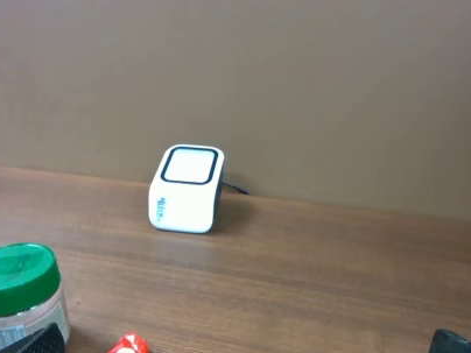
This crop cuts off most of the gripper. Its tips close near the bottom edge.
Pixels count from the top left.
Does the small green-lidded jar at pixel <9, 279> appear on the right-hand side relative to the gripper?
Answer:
No
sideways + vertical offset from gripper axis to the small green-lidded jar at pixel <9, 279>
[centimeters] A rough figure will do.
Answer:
left: 17, then down: 9
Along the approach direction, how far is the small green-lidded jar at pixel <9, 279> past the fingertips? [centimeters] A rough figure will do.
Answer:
16
